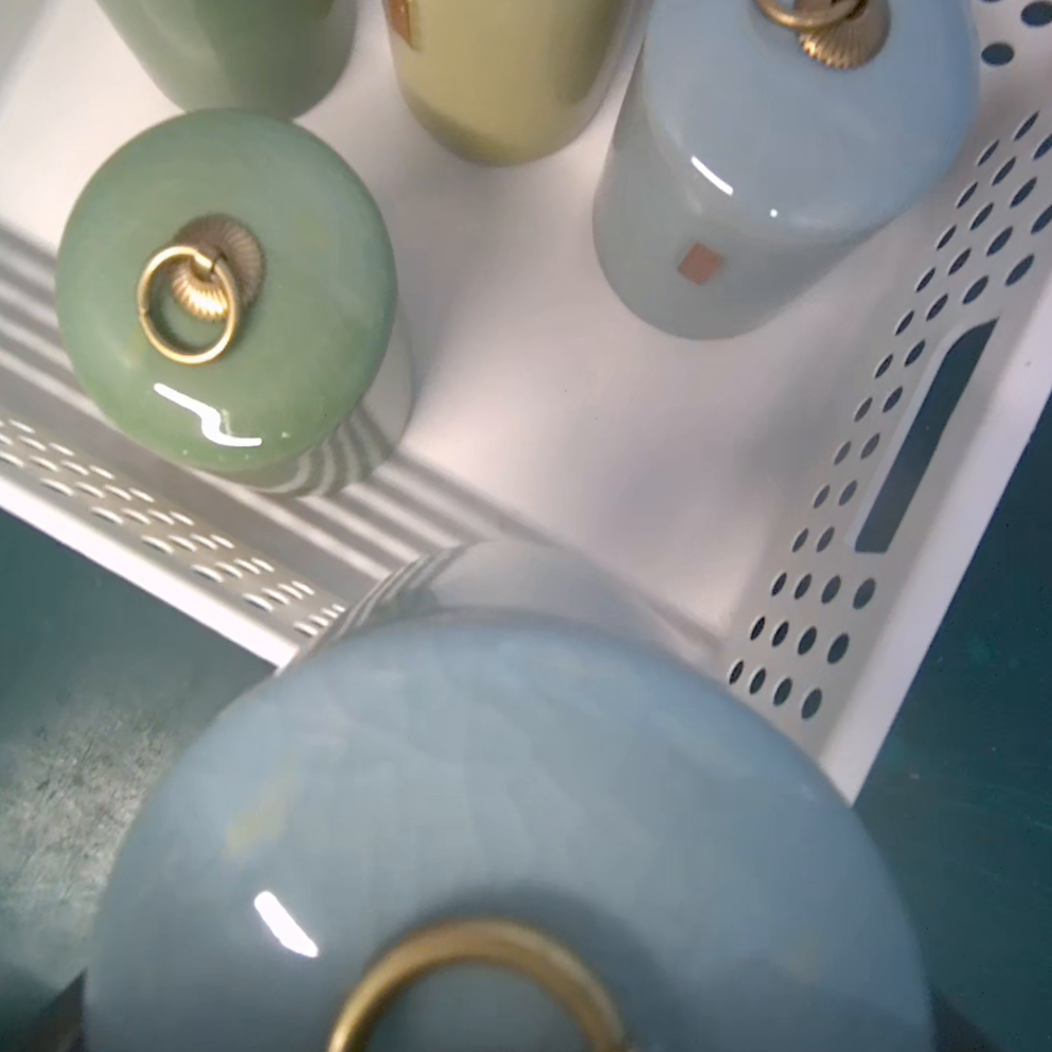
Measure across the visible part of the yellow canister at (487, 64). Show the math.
Real size ≈ 6.6 cm
Opposite edges: (395, 64), (611, 64)
Apparent size = 611 - 395 = 216 px
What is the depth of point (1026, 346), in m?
0.179
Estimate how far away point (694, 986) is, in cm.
6.0
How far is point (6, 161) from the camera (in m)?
0.249
